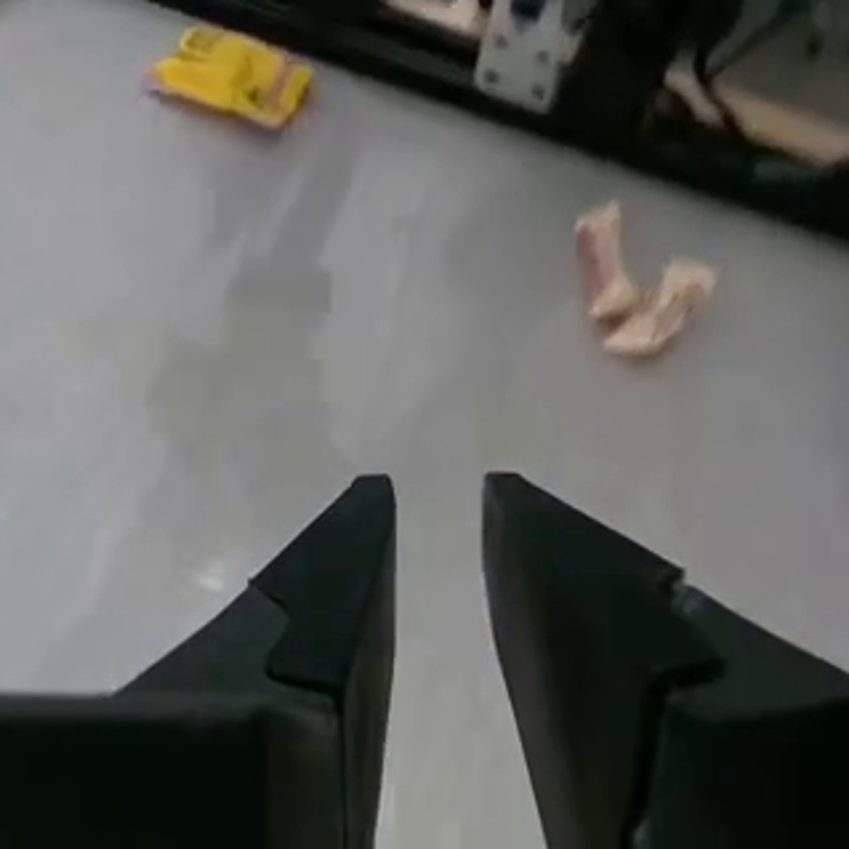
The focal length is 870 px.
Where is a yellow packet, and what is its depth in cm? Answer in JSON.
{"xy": [224, 73], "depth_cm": 47.1}
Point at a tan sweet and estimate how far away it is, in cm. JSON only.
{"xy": [608, 288], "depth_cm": 42.3}
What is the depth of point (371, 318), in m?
0.39
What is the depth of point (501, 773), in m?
0.27
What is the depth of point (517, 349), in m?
0.40
